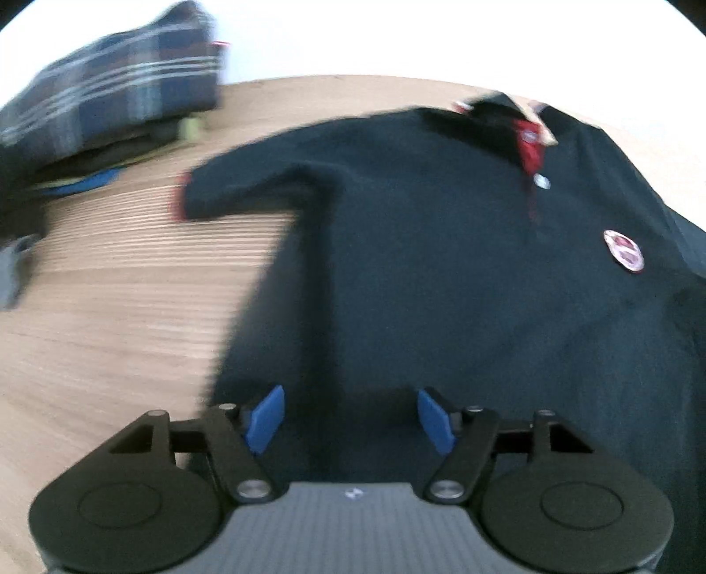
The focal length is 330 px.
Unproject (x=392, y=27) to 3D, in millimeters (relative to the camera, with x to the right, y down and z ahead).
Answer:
(68, -469, 398)

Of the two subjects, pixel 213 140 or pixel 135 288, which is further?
pixel 213 140

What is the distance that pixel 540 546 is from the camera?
3.8cm

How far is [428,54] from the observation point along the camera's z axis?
0.43m

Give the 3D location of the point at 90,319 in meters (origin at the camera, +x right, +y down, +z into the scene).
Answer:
(-0.202, 0.007, 0.198)

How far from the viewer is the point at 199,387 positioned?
172 millimetres

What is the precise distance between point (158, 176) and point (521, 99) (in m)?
0.57

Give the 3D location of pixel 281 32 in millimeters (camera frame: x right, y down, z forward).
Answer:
(-118, -471, 406)

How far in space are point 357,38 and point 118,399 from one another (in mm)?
592

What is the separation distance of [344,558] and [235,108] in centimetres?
48.6

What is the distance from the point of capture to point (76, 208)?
0.914ft

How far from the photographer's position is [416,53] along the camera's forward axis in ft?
1.43

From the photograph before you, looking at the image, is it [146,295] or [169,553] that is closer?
[169,553]

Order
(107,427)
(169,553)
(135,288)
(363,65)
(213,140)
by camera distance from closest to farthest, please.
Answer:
(169,553), (107,427), (135,288), (213,140), (363,65)

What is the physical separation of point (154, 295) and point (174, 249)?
0.138 feet

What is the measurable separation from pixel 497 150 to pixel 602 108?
52.8cm

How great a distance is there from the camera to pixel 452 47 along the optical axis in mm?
417

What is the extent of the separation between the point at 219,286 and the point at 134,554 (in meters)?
0.19

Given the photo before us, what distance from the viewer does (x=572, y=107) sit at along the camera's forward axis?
46.2 centimetres

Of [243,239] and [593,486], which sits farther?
[243,239]

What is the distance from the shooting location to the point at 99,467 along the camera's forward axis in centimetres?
5.3

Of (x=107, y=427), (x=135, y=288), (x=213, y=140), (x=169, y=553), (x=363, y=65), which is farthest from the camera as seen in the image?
(x=363, y=65)

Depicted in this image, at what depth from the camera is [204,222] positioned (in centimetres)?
23.9
